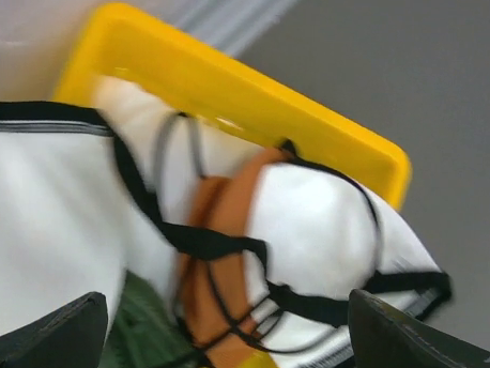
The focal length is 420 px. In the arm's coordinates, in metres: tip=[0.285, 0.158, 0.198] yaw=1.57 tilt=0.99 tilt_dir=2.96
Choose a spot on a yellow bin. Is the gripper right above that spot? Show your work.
Yellow bin: at (127, 44)
Where the gripper would land: (175, 295)
Error right in the image: about -0.033 m
Error up in the image: about 0.169 m
Image right, in the arm's axes = (cos(yaw), sin(yaw)) = (cos(1.57), sin(1.57)) = (0.001, 1.000)
Image up, in the arm's axes = (-sin(yaw), cos(yaw)) = (-1.000, 0.001)
Move = error right * image right + error up * image up = -0.033 * (0.001, 1.000) + 0.169 * (-1.000, 0.001) = (-0.169, -0.033) m
Target = tip + move = (0.285, 0.158) + (-0.169, -0.033) = (0.116, 0.125) m
Length of the move = sqrt((-0.169)^2 + (-0.033)^2) = 0.172 m
Lined up (within 0.02 m)? 0.172 >= 0.02, so no
